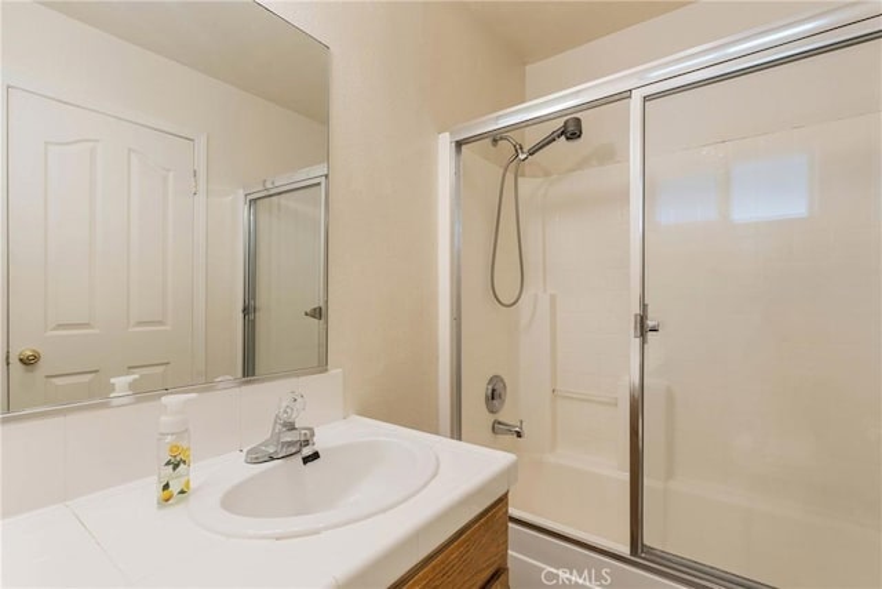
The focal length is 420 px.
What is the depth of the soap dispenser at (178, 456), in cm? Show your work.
Edge pixels: (178, 394), (171, 504)
Real span ≈ 17.4 cm
Span in the image = √((178 - 171)² + (504 - 394)²) = 110 px
Depth = focal length × real span / span in the image = 420 × 17.4 / 110 = 66.4 cm
